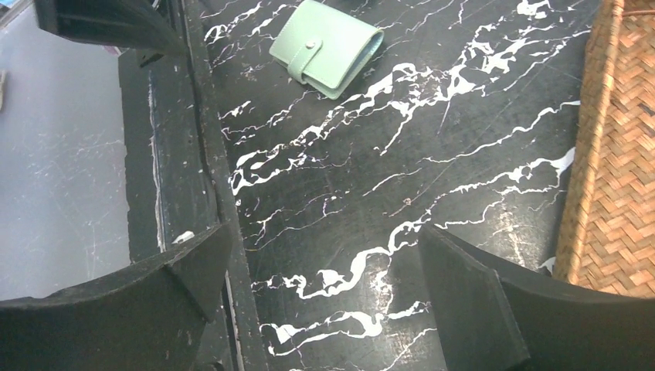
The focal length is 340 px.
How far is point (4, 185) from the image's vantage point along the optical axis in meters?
0.561

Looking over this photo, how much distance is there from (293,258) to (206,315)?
0.605 ft

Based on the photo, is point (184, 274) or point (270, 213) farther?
point (270, 213)

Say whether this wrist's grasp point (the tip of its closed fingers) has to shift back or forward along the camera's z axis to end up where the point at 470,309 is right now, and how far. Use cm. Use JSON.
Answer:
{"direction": "back", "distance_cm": 5.3}

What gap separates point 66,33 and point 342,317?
277 millimetres

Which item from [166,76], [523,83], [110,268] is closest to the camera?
[523,83]

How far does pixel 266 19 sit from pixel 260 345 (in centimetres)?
35.9

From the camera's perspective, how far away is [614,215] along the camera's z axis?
0.704 feet

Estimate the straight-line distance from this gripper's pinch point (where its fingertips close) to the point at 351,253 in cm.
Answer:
13.9

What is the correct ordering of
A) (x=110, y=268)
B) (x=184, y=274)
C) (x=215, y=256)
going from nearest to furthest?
(x=184, y=274) < (x=215, y=256) < (x=110, y=268)

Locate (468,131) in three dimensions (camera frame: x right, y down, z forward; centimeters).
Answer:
(11.3, -4.7, 26.9)

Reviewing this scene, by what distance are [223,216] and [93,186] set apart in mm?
235

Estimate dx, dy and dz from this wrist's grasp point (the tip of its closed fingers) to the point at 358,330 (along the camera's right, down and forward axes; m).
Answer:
(0.026, 0.092, 0.114)

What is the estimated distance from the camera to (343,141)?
0.314 metres

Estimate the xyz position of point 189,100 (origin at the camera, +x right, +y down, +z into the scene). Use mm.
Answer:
(-177, -112, 426)

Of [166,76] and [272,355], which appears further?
[166,76]

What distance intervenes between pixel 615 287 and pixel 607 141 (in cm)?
9.7

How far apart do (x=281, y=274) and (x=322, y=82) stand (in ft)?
0.601

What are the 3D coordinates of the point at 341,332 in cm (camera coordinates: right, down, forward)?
(1.0, 11.5, 26.8)

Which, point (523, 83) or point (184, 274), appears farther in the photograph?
point (523, 83)

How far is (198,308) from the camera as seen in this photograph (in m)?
0.112

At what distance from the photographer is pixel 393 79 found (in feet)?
1.015

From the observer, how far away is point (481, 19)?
0.289 m

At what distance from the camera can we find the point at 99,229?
0.424 metres

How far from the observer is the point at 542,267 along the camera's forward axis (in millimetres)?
224

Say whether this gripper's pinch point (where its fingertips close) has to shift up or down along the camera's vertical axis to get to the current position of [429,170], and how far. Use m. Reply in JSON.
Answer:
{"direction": "up", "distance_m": 0.034}

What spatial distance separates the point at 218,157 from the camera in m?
0.379
